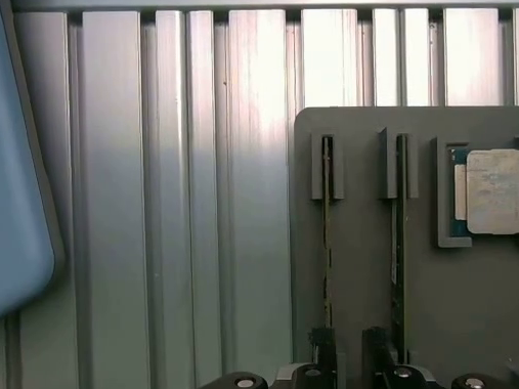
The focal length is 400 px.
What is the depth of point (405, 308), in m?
0.195
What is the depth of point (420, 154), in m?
0.216
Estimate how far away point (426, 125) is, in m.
0.217
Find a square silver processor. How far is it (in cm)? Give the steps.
Position in the image: (504, 188)
Edges: (501, 149), (501, 233)
Size in pixels = 233 − 149 = 84 px
Actual size ≈ 4.3 cm
Distance from the camera = focal length × actual size ÷ size in pixels = 400 × 4.3 ÷ 84 = 20.5 cm
